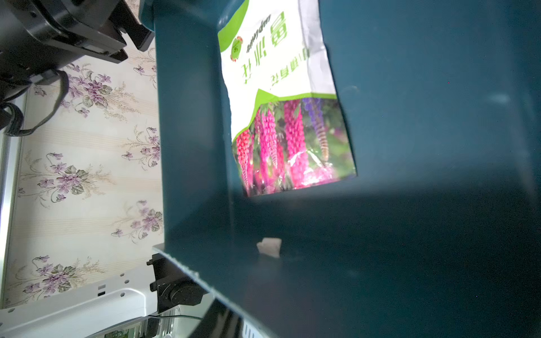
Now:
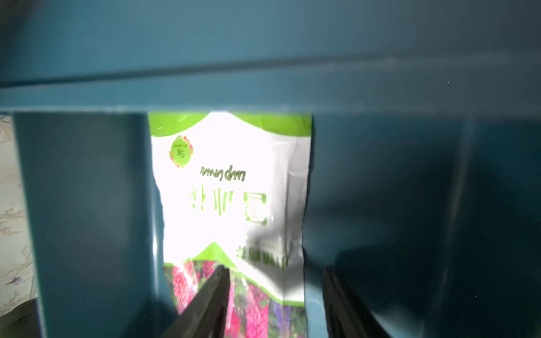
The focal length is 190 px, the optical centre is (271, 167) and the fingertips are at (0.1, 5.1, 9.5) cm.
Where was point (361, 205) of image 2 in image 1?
out of view
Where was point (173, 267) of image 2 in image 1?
[236, 139]
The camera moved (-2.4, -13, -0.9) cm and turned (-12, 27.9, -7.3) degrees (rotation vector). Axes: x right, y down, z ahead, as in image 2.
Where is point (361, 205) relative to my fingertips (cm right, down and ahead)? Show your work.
In image 1: out of view, so can't triangulate
Estimated depth ≈ 9.1 cm
Right of the camera = (x − centre x) × depth ÷ focal length = (361 − 271) × 9.1 ÷ 190 = 4.3 cm
Down from the camera = (y − centre y) × depth ÷ focal length = (205 − 167) × 9.1 ÷ 190 = 1.8 cm
Offset = (right, down, depth) − fingertips = (4.3, 1.8, 9.1) − (0.1, 5.1, 9.5) = (4.2, -3.3, -0.4) cm
Between the fingers? no
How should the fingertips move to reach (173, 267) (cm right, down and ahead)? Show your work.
In image 1: (236, 139)
Lens distortion: small
Corrected for the turn = (236, 139) rotated by (12, -27.9, 7.3) degrees = (123, 69)
Shift in y = 69 − 267 = -198 px
Pixels from centre = 69 − 167 = -98 px
Depth = (focal length × move down − pixels from centre × move ahead) ÷ shift = (190 × (-13) − (-98) × (-0.9)) ÷ (-198) = (-2470 − 88.2) ÷ (-198) = -2558.2 ÷ (-198) = 12.9 cm
Right of the camera ≈ -6.7 cm
Down from the camera ≈ 6.3 cm
Offset = (right, down, depth) − fingertips = (-6.7, 6.3, 12.9) − (0.1, 5.1, 9.5) = (-6.8, 1.2, 3.4) cm
Between the fingers? no
